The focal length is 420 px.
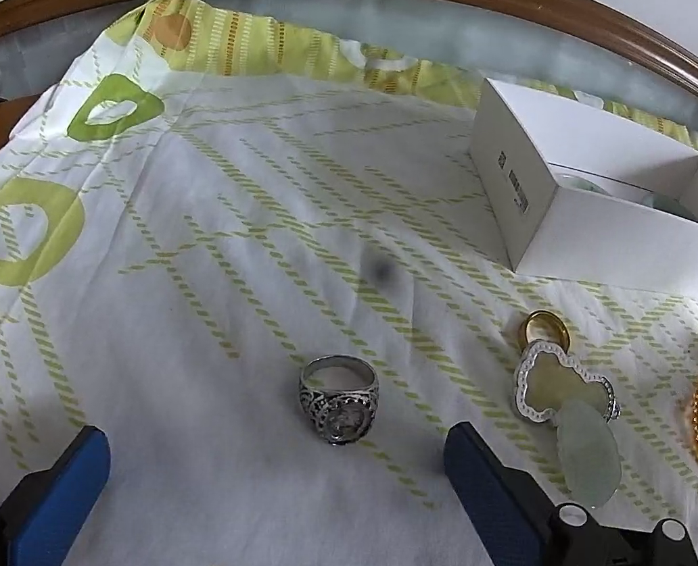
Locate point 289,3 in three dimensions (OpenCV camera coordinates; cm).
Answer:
(-3.8, -23.4, 28.7)

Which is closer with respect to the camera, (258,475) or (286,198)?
(258,475)

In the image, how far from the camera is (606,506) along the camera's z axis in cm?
10.4

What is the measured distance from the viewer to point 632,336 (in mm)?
150

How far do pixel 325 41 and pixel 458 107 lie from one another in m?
0.12

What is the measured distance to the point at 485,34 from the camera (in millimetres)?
307

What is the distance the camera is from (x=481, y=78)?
297 millimetres

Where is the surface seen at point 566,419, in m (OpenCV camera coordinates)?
(0.073, 0.042, 0.117)

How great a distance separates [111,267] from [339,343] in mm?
92

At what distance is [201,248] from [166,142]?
8.5 centimetres

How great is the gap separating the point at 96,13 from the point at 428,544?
0.43 meters

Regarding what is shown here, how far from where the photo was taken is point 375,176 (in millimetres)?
195

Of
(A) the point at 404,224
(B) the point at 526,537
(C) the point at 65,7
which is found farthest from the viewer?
(C) the point at 65,7

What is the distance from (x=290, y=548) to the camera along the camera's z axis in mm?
91

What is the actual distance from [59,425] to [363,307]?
0.357 ft

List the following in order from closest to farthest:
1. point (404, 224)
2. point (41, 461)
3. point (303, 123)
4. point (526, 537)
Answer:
point (526, 537) < point (41, 461) < point (404, 224) < point (303, 123)

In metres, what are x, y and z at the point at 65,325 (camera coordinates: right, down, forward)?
(-0.100, 0.014, 0.122)

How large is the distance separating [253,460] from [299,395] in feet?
0.08

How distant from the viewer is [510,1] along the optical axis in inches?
10.13

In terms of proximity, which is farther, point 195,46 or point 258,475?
point 195,46

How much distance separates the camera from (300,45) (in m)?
0.28

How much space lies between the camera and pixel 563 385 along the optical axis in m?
0.12

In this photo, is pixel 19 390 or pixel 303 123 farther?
pixel 303 123
